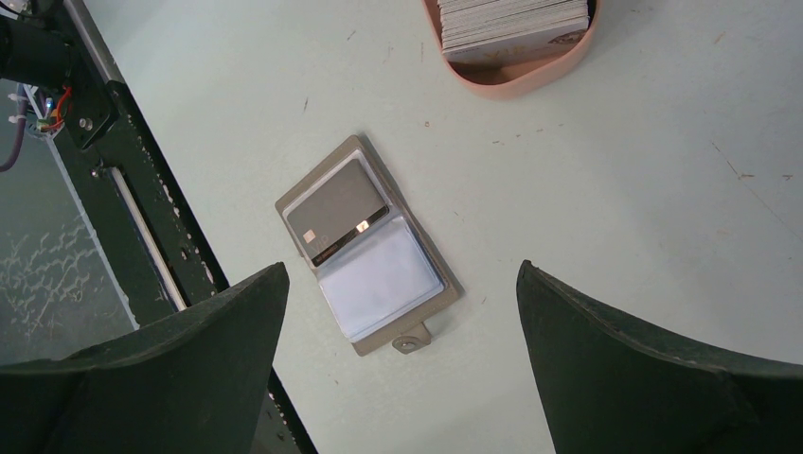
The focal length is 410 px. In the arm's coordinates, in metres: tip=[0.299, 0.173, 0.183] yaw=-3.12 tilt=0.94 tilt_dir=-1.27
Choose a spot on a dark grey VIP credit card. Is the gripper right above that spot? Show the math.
Dark grey VIP credit card: at (344, 207)
Spot straight below the gripper: (481, 247)
Error right in the image ≈ -0.111 m
Error up in the image ≈ 0.031 m
Image right, in the arm's axes = (cos(yaw), sin(yaw)) = (cos(-3.12), sin(-3.12)) = (-1.000, -0.022)
Image up, in the arm's axes = (-sin(yaw), cos(yaw)) = (0.022, -1.000)
Move = error right · image right + error up · image up = -0.111 · (-1.000, -0.022) + 0.031 · (0.022, -1.000) = (0.112, -0.029) m
New position = tip + move = (0.299, 0.173) + (0.112, -0.029) = (0.411, 0.144) m
Length of the move = √(0.112² + (-0.029)²) = 0.116 m
Lined up (within 0.02 m)? 0.116 ≥ 0.02, so no
